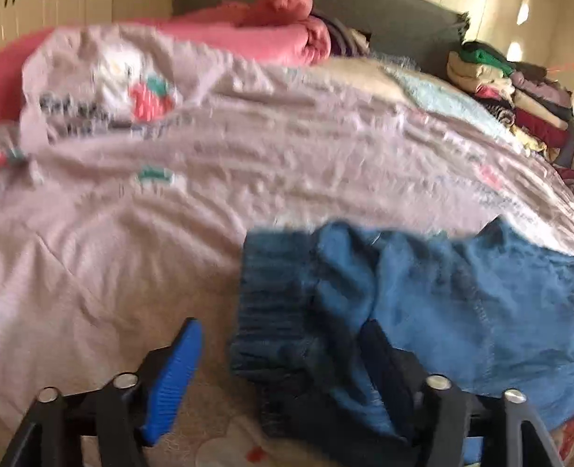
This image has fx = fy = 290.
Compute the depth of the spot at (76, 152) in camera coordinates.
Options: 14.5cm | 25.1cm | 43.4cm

25.1cm

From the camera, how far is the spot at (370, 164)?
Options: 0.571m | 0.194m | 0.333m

0.333m

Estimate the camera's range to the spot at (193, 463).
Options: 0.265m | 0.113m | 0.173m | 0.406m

0.113m

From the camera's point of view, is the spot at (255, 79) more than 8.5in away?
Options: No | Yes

Yes

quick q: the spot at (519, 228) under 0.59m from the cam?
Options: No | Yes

Yes

